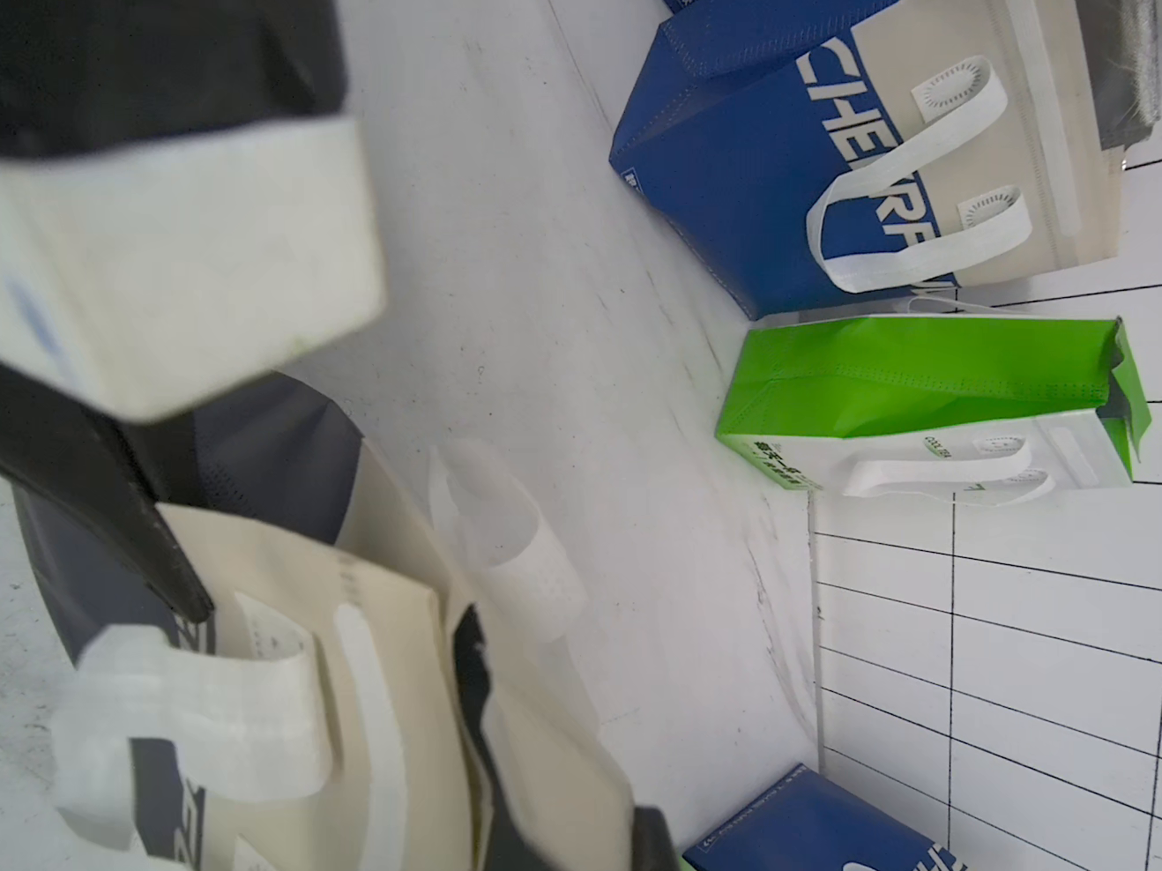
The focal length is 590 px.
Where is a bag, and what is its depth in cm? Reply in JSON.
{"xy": [859, 136], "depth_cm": 33.2}
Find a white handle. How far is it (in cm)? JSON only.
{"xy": [876, 477], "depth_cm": 42.5}
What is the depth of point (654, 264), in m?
0.464
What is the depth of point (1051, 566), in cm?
51.5
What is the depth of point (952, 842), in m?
0.640
